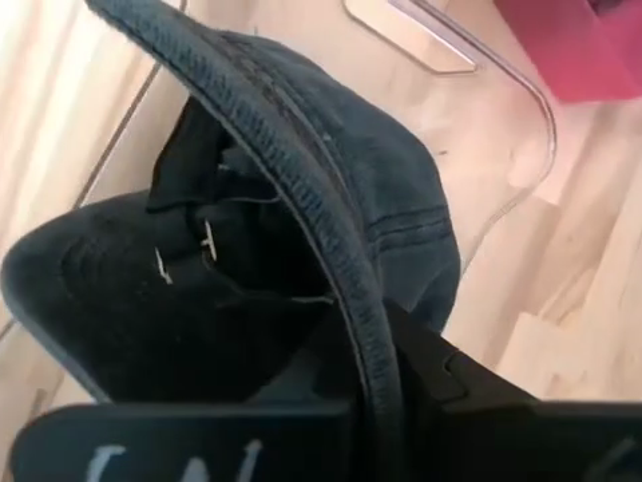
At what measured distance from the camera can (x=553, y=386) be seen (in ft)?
1.06

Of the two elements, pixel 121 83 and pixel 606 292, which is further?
pixel 606 292

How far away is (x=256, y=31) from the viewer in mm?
270

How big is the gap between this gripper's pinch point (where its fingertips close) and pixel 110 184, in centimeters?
21.7

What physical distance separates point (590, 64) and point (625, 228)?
0.443 ft

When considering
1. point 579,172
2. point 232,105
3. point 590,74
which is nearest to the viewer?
point 232,105

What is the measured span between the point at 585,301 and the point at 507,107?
0.16 meters

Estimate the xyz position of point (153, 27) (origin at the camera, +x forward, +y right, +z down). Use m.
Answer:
(0.065, -0.025, -0.032)

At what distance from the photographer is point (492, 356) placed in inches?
12.35

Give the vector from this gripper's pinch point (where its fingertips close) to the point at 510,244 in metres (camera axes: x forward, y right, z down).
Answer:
(0.198, 0.124, -0.018)

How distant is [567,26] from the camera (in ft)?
0.80

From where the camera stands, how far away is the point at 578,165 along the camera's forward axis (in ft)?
1.02

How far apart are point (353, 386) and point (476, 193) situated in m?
0.26

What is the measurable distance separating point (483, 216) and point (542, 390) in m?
0.14

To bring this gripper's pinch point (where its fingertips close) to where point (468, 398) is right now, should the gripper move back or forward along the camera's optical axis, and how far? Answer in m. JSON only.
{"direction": "back", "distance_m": 0.051}

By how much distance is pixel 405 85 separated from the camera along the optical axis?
28.6 cm

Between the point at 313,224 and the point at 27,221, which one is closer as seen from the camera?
the point at 313,224

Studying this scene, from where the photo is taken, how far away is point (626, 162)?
0.32 metres

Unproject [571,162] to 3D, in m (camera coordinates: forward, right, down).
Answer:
(0.309, 0.181, -0.057)

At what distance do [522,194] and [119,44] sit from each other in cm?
28.1

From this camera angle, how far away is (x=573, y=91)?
0.29 metres

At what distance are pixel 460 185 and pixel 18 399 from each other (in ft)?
1.04

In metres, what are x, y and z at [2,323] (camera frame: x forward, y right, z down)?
(0.263, -0.194, 0.050)

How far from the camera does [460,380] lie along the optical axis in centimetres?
6.4

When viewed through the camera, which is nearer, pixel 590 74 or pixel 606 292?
pixel 590 74

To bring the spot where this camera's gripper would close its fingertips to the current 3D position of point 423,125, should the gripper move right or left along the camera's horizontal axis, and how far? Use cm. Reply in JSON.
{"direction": "right", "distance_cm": 5.7}

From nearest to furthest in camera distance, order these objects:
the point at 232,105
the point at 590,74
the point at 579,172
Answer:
1. the point at 232,105
2. the point at 590,74
3. the point at 579,172
